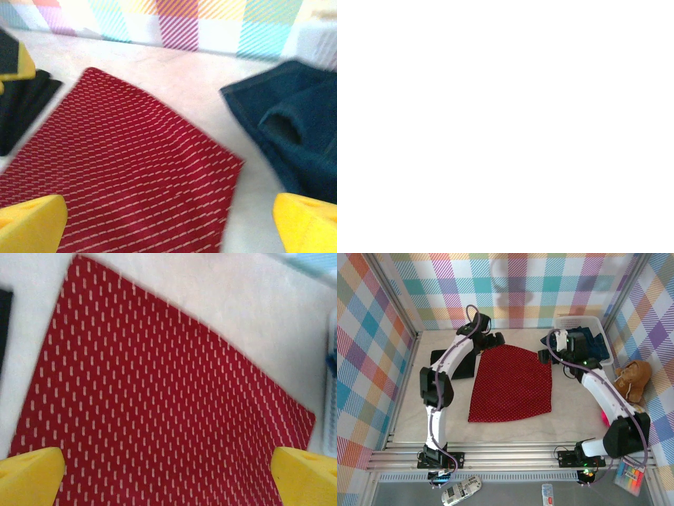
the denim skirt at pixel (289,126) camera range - 21.4 centimeters
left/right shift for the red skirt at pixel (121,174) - left 7.6 centimeters
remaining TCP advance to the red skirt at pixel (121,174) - 20.2 centimeters
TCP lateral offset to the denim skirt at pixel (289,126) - right 12.6 centimeters
